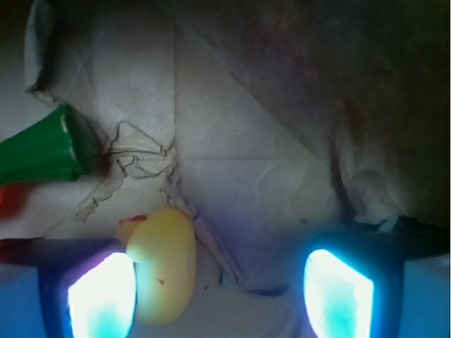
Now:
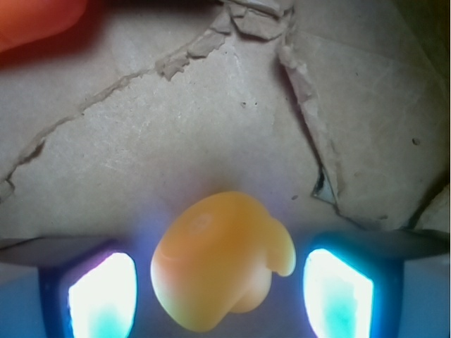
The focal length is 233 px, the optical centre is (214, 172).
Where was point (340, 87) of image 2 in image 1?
[226, 195]
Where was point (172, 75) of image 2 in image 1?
[86, 217]
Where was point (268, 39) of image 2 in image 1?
[157, 173]
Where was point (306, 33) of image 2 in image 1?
[189, 159]
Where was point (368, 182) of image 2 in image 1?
[265, 264]
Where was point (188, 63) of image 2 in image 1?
[97, 205]
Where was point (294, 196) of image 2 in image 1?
[205, 286]
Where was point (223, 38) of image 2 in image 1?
[120, 180]
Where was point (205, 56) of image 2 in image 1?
[109, 197]
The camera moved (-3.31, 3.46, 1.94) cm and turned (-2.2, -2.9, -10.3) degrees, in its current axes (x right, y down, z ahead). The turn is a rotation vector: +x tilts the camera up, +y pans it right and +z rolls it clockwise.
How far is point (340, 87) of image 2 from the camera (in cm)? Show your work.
Same point in image 1: (226, 195)
Lens distortion: small
Corrected for the turn = (226, 195) rotated by (2.2, 2.9, 10.3) degrees = (234, 189)
Parallax in x = 234 - 340 = -106 px
Pixels from centre = 234 - 214 = 20 px
Depth = (focal length * move right - pixels from centre * move ahead) / parallax = (233 * (-3.31) - 20 * 1.94) / (-106) = (-771.23 - 38.8) / (-106) = -810.03 / (-106) = 7.6 cm
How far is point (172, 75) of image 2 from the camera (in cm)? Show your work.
Same point in image 1: (86, 217)
Lens distortion: small
Corrected for the turn = (86, 217) rotated by (2.2, 2.9, 10.3) degrees = (97, 185)
Parallax in y = 185 - 75 = 110 px
Pixels from centre = 185 - 172 = 13 px
Depth = (focal length * move down - pixels from centre * move ahead) / parallax = (233 * 3.46 - 13 * 1.94) / 110 = (806.18 - 25.22) / 110 = 780.96 / 110 = 7.1 cm
